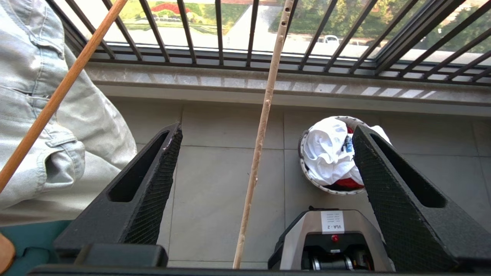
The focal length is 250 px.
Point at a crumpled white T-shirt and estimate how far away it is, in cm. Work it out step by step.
Location: (330, 153)
Endpoints: (322, 120), (335, 181)
Size in the image = √((335 - 322)² + (181 - 120)²) = 62 px
Physical size ≈ 26.2 cm
Depth = focal length · physical size / size in the image = 250 · 26.2 / 62 = 105.6 cm
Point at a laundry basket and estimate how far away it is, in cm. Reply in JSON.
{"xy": [307, 168], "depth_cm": 108.6}
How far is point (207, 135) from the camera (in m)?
1.40
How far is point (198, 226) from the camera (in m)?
1.30
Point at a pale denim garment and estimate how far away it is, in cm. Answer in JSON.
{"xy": [97, 122], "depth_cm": 61.7}
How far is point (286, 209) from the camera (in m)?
1.34
